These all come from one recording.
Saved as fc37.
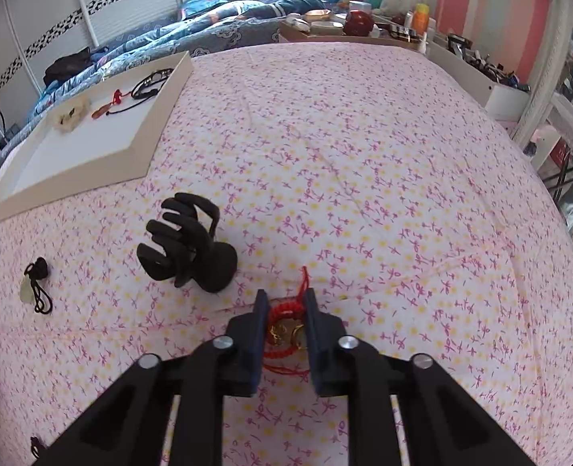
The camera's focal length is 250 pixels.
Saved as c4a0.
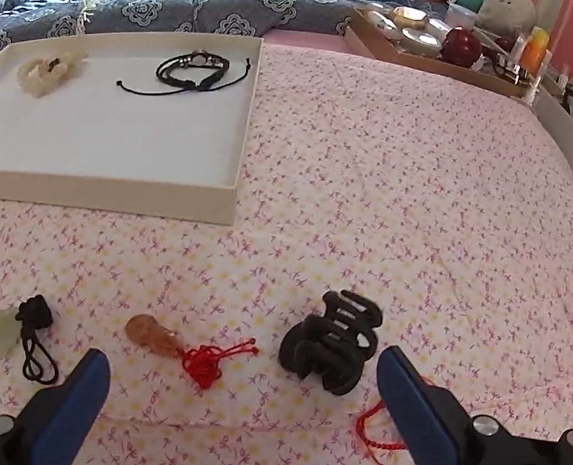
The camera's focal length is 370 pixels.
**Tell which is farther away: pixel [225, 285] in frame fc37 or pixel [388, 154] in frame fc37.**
Farther: pixel [388, 154] in frame fc37

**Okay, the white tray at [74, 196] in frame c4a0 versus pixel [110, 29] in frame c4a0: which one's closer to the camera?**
The white tray at [74, 196] in frame c4a0 is nearer the lens.

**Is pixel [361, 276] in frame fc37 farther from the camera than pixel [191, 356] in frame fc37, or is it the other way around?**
Pixel [361, 276] in frame fc37, it's more distant.

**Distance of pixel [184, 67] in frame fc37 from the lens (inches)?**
Somewhere near 10.1 inches.

